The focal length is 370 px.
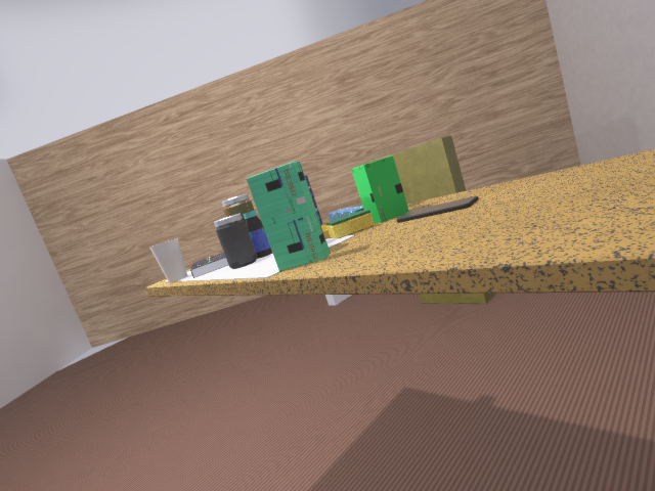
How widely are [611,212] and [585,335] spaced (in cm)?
170.1

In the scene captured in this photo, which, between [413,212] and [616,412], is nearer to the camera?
[413,212]

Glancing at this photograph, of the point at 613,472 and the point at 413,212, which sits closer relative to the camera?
the point at 413,212

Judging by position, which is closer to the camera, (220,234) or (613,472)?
(220,234)

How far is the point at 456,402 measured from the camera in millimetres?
1568

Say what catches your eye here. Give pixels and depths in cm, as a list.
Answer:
- box [381,189]: 80.3 cm
- bottle [257,234]: 86.3 cm
- sponge [350,224]: 77.3 cm
- jar [235,241]: 80.7 cm

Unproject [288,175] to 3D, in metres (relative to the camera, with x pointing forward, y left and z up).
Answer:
(0.586, 0.062, 0.110)

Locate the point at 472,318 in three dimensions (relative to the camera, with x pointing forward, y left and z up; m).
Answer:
(2.248, -0.873, -0.441)

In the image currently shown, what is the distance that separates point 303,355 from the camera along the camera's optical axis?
8.246 ft

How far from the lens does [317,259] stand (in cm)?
60.7

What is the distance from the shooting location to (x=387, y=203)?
809mm

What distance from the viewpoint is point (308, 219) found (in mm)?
595

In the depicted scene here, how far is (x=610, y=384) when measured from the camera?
1.394m

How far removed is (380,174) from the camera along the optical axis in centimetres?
80.0

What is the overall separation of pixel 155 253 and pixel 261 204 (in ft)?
1.572

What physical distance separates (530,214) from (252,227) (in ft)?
1.906

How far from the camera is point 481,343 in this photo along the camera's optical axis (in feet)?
6.402

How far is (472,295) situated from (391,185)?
1857 mm
